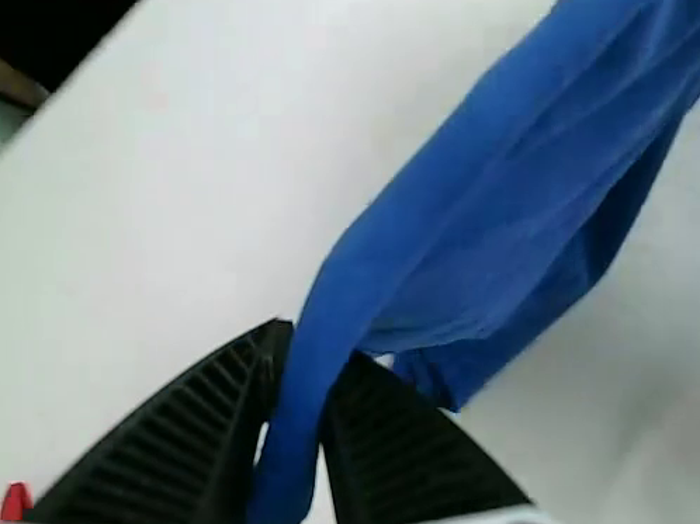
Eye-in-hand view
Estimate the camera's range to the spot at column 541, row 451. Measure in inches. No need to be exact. 12 in.
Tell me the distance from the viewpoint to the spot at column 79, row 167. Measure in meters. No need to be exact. 0.46 m.
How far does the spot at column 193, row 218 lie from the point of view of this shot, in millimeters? 414 mm.
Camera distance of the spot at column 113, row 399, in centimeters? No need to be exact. 41 cm.
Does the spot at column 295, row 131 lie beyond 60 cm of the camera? Nope.
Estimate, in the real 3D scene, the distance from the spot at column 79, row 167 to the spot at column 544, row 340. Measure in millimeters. 340 mm.
